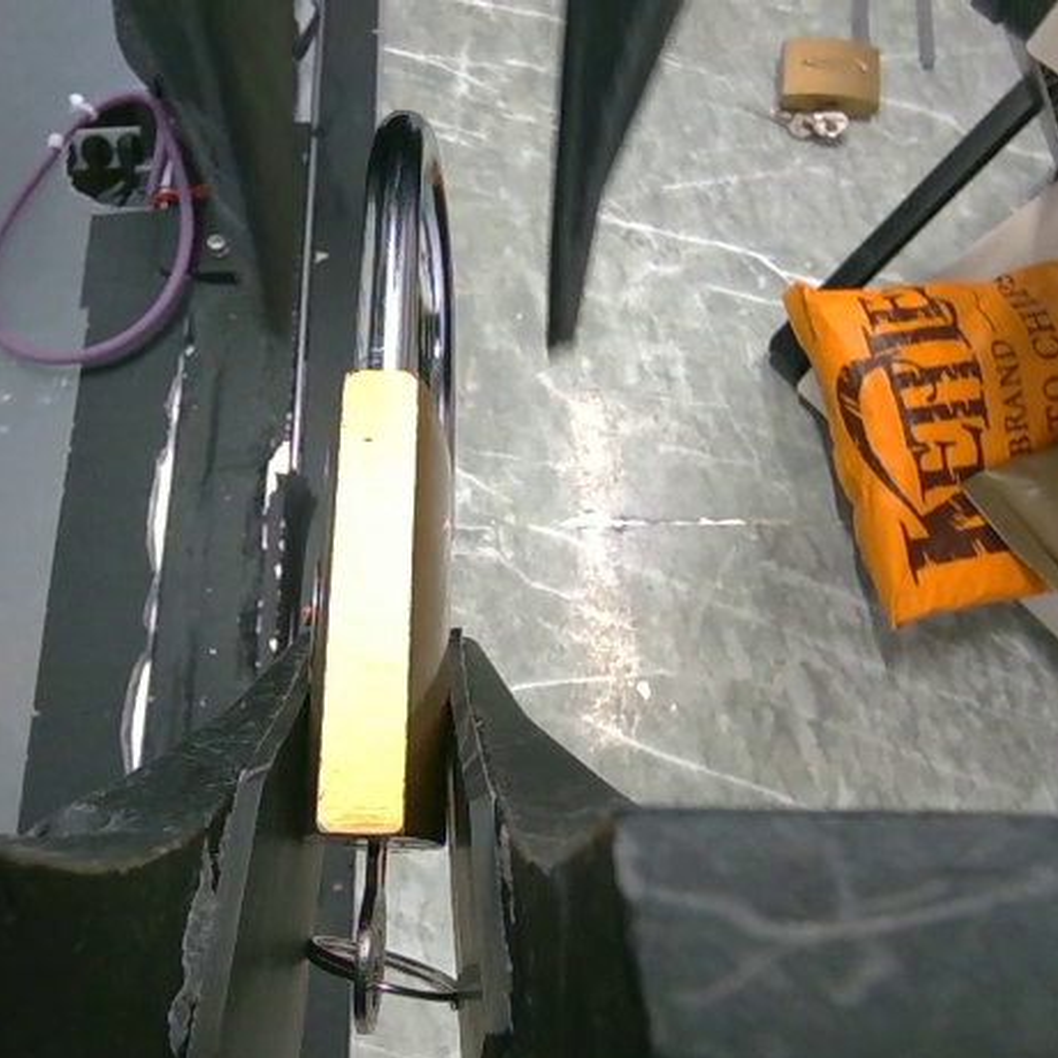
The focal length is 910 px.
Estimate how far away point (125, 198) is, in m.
0.532
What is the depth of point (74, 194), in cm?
53.7
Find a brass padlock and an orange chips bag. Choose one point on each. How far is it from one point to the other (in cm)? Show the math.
Brass padlock: at (829, 74), depth: about 53.3 cm
Orange chips bag: at (946, 380), depth: about 40.1 cm
Offset in the image plane: about 20.7 cm
Depth offset = 53.3 - 40.1 = 13.2 cm
Straight-line distance = sqrt(offset in the image plane^2 + depth offset^2) = sqrt(20.7^2 + 13.2^2) = 24.6 cm
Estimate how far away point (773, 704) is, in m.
0.419
